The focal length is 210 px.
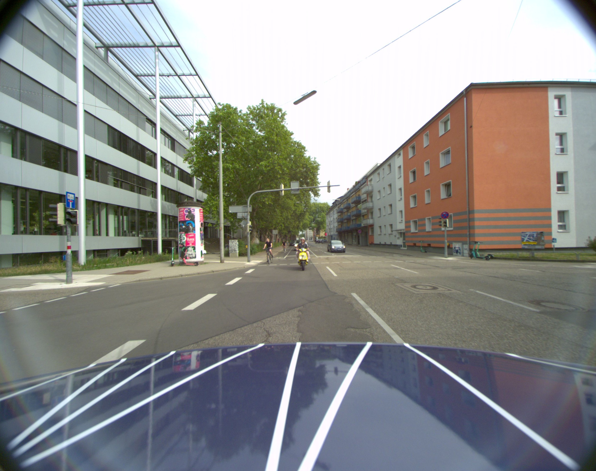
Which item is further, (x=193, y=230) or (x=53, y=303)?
(x=193, y=230)

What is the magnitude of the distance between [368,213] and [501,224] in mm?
22766

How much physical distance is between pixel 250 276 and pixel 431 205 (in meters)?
18.4

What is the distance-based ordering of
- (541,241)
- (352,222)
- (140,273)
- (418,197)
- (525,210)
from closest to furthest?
(140,273), (541,241), (525,210), (418,197), (352,222)

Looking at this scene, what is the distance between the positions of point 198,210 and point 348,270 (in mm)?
10220

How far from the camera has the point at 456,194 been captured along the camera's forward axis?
1670 centimetres

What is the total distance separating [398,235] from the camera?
26739 mm

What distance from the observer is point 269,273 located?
10.9 m

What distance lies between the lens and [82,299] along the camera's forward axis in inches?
262

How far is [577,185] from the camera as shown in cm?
1496

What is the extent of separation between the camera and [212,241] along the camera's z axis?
101 ft

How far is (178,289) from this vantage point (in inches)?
302

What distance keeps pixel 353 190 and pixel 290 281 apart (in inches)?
1693

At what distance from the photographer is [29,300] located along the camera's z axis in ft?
22.2

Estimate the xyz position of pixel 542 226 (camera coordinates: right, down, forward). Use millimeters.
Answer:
(17407, -826, 14975)

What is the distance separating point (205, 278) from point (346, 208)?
44.0 m

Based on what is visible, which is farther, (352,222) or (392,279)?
(352,222)

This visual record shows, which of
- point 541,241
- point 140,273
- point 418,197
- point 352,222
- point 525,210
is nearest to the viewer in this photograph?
point 140,273

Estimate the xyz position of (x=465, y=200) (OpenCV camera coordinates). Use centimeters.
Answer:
(1253, -279, 1580)

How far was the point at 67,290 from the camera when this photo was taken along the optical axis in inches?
318

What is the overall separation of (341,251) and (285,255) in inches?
254

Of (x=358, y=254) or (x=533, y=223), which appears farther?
(x=358, y=254)

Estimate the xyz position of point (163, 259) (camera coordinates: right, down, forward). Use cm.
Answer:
(-1045, 166, 1615)
